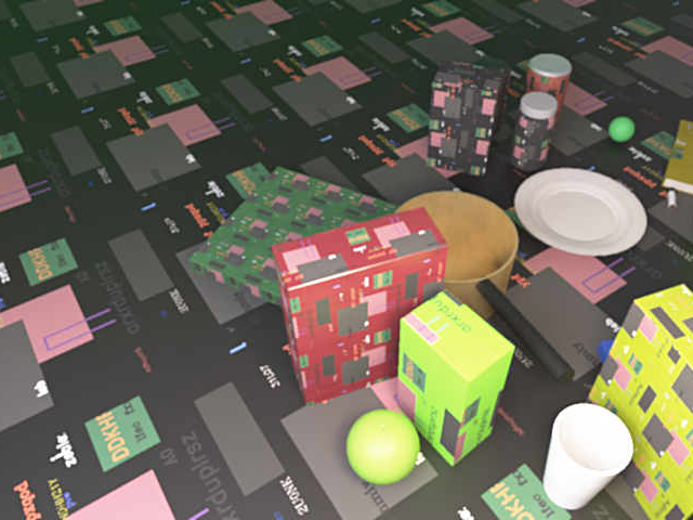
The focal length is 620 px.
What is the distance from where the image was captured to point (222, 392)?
76.2cm

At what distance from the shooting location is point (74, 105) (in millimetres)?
1205

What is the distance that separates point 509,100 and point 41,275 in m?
0.860

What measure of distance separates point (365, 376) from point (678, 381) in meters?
0.342

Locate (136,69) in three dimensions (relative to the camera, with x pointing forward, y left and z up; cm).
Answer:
(129.0, 42.5, 38.7)

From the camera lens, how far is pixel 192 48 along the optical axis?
134.6 cm

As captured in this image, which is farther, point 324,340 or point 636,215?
point 636,215

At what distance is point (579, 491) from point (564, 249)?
0.382 meters

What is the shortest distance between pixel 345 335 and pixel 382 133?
548 millimetres

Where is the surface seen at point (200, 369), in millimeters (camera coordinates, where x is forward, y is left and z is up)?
(785, 181, -137)

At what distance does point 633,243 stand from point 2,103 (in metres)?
1.154

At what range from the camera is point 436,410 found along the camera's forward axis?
25.37 inches

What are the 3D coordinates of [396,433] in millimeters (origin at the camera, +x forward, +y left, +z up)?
(637, -52, -180)

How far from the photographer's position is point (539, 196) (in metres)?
0.974

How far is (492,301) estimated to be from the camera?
0.719 metres

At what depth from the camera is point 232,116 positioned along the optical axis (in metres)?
1.166

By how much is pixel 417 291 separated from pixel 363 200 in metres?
0.329

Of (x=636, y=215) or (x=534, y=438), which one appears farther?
(x=636, y=215)

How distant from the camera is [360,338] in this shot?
2.231 ft

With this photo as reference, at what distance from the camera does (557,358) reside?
2.069ft
